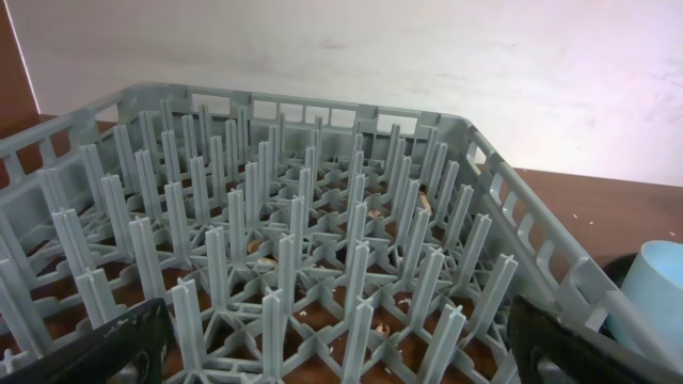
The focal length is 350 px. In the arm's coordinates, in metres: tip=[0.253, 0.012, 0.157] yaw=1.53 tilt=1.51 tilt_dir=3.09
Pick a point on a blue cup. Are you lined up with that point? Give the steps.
Blue cup: pixel (656, 288)
Where the gripper would land, going straight down: below the picture
Error right in the picture ≈ 0.253 m
Error up in the picture ≈ 0.126 m
Picture right, in the arm's axes = (cos(yaw), sin(yaw)) = (cos(1.53), sin(1.53)) = (0.041, 0.999)
Picture up, in the arm's axes = (-sin(yaw), cos(yaw)) = (-0.999, 0.041)
Move = error right × picture right + error up × picture up = 0.253 × (0.041, 0.999) + 0.126 × (-0.999, 0.041) = (-0.116, 0.258) m
Target = tip + move = (0.253, 0.012) + (-0.116, 0.258) = (0.137, 0.270) m
Length of the move = √((-0.116)² + 0.258²) = 0.283 m
Lined up (within 0.02 m)? 0.283 ≥ 0.02, so no
